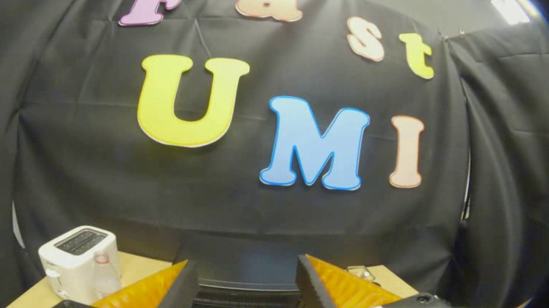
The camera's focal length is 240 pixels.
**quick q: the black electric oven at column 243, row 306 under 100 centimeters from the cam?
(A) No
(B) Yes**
(B) Yes

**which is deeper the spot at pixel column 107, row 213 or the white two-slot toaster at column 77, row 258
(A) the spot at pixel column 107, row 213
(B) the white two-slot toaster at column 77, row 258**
(A) the spot at pixel column 107, row 213

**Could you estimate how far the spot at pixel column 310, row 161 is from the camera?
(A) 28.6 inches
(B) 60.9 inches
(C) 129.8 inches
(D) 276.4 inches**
(A) 28.6 inches

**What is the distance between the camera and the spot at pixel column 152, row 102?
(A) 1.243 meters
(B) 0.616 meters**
(B) 0.616 meters

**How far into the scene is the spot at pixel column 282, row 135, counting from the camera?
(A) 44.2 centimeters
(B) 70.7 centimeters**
(B) 70.7 centimeters

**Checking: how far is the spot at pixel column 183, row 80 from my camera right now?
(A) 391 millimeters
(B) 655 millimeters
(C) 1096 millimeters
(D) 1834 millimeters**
(B) 655 millimeters

